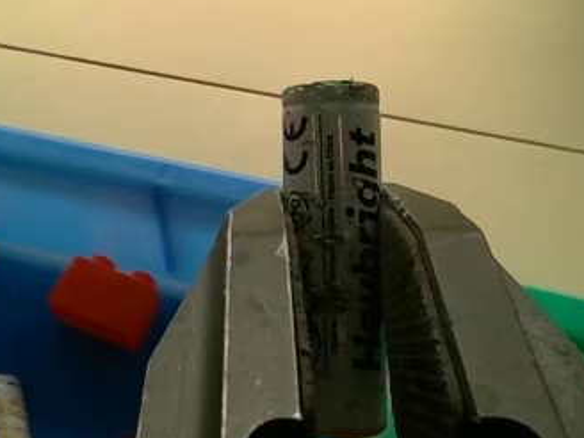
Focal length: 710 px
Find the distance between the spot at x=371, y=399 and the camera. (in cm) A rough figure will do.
About 9 cm.
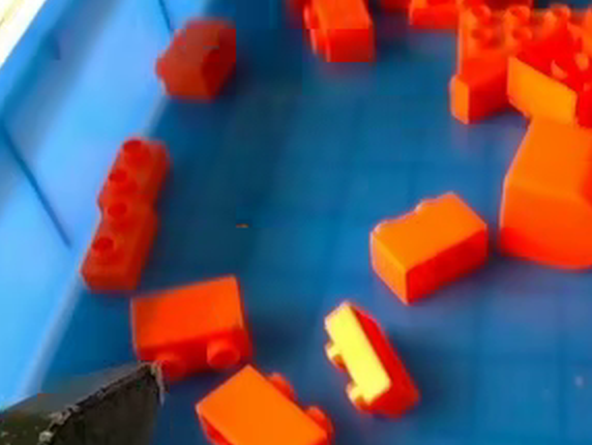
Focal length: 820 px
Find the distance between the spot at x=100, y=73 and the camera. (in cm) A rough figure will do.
About 27 cm.
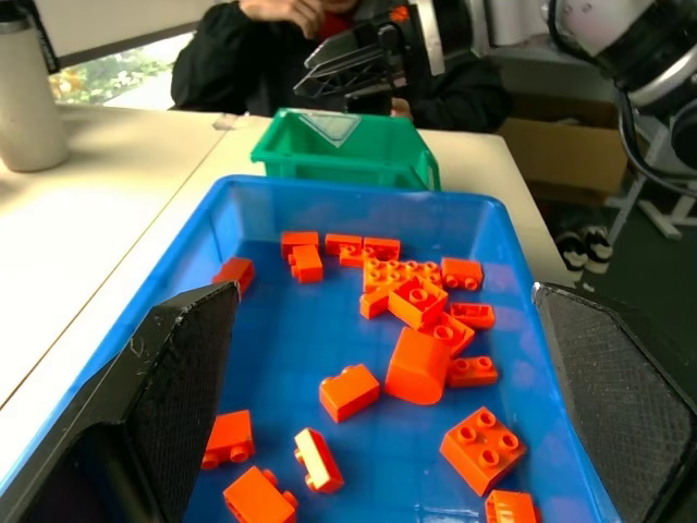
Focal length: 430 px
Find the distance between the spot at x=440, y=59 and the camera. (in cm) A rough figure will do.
About 30 cm.
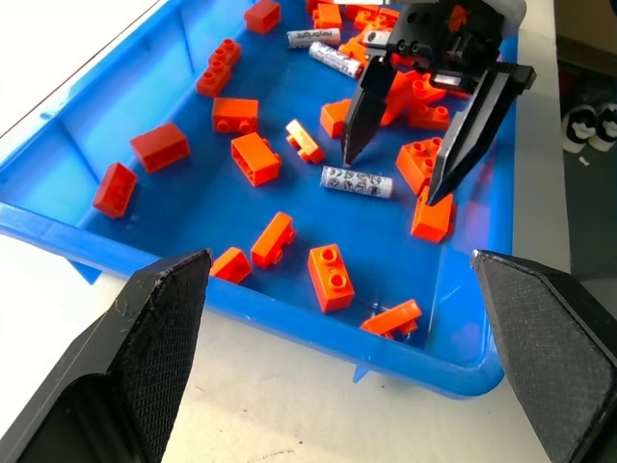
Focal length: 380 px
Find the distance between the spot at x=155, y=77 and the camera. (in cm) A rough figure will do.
About 23 cm.
